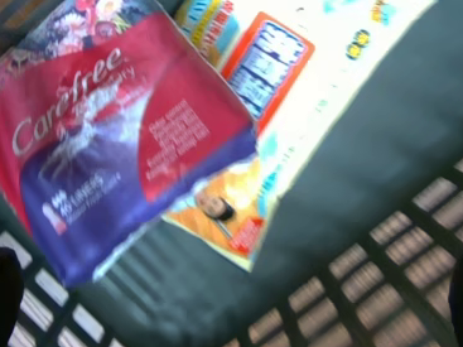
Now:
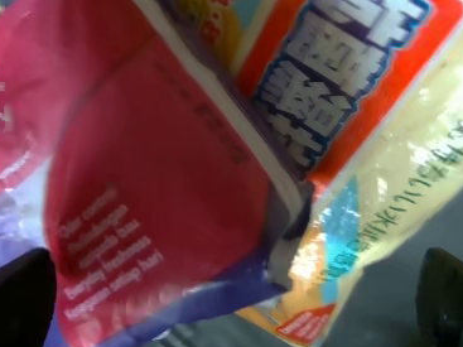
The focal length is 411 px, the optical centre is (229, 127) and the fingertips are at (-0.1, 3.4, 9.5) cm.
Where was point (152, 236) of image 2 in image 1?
[203, 121]
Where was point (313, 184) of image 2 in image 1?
[256, 130]
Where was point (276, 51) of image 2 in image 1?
[238, 64]
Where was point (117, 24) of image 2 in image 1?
[182, 38]
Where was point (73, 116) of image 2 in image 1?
[167, 71]
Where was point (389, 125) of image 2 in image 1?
[288, 99]
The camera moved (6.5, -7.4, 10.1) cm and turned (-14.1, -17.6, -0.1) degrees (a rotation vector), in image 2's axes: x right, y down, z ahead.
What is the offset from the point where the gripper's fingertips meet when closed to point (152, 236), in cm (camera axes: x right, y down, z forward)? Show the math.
In image 1: (203, 121)
Lens distortion: small
With the camera's turn undone = (203, 121) rotated by (14.1, 17.6, 0.1) degrees = (333, 15)
Disparity in y = 15 - 236 = -221 px
Pixels from centre = 15 - 127 = -112 px
Depth = (focal length · move down - pixels from centre · move ahead) / disparity = (411 · (-7.4) - (-112) · 10.1) / (-221) = (-3041.4 - (-1131.2)) / (-221) = -1910.2 / (-221) = 8.6 cm
Right of the camera = (x - centre x) · depth / focal length = (152 - 229) · 8.6 / 411 = -1.6 cm
Down from the camera = (y - centre y) · depth / focal length = (236 - 127) · 8.6 / 411 = 2.3 cm
From the fingertips = (right, down, depth) - fingertips = (-1.6, 2.3, 8.6) - (-0.1, 3.4, 9.5) = (-1.5, -1.1, -0.9) cm
Would the fingertips close on that exact spot? maybe
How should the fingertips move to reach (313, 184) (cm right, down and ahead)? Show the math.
In image 1: (256, 130)
Lens distortion: small
With the camera's turn undone = (256, 130) rotated by (14.1, 17.6, 0.1) degrees = (393, 23)
Disparity in y = 23 - 184 = -161 px
Pixels from centre = 23 - 127 = -104 px
Depth = (focal length · move down - pixels from centre · move ahead) / disparity = (411 · (-7.4) - (-104) · 10.1) / (-161) = (-3041.4 - (-1050.4)) / (-161) = -1991 / (-161) = 12.4 cm
Right of the camera = (x - centre x) · depth / focal length = (313 - 229) · 12.4 / 411 = 2.5 cm
Down from the camera = (y - centre y) · depth / focal length = (184 - 127) · 12.4 / 411 = 1.7 cm
From the fingertips = (right, down, depth) - fingertips = (2.5, 1.7, 12.4) - (-0.1, 3.4, 9.5) = (2.6, -1.7, 2.9) cm
Would the fingertips close on that exact spot? no
